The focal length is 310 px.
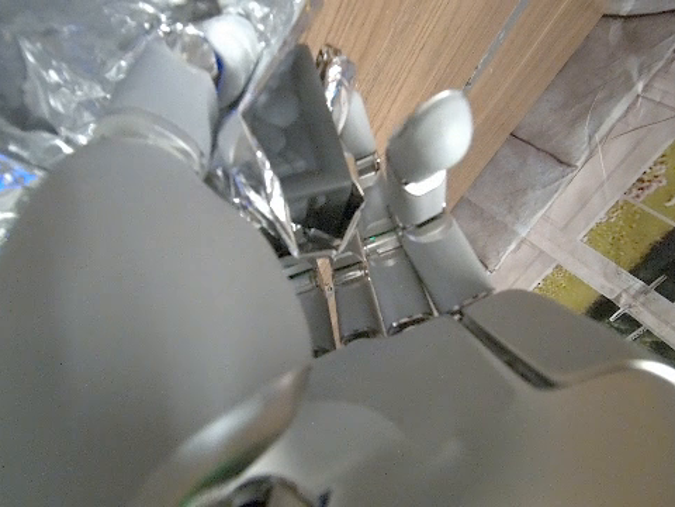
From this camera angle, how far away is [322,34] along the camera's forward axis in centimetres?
17.0

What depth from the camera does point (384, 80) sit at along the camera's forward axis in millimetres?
230

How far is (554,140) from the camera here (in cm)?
50.6

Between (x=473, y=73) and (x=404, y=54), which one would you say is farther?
(x=473, y=73)

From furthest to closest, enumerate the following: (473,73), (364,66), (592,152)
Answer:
1. (592,152)
2. (473,73)
3. (364,66)

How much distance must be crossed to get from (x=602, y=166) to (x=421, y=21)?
40.7 centimetres

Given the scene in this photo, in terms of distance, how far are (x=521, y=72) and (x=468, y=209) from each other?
0.752 feet

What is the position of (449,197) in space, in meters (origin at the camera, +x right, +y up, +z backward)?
(0.185, 0.085, -0.541)

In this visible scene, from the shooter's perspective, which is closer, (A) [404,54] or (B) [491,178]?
(A) [404,54]

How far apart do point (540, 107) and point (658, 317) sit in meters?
0.32

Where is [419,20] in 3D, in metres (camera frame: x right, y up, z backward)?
(0.054, 0.143, -0.218)

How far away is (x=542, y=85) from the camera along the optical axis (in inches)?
19.19

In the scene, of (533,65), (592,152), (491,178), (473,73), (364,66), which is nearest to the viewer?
(364,66)

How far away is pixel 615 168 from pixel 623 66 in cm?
12.4

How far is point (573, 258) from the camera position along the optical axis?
50.5 centimetres

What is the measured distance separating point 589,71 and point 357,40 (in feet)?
1.55

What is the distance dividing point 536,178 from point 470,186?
0.323 feet

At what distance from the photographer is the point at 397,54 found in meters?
0.22

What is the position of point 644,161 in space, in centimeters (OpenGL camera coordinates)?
(40.3, 11.1, -44.4)

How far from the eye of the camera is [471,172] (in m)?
0.53

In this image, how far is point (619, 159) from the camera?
461 mm

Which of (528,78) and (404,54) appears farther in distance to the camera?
(528,78)

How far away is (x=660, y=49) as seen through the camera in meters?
0.43
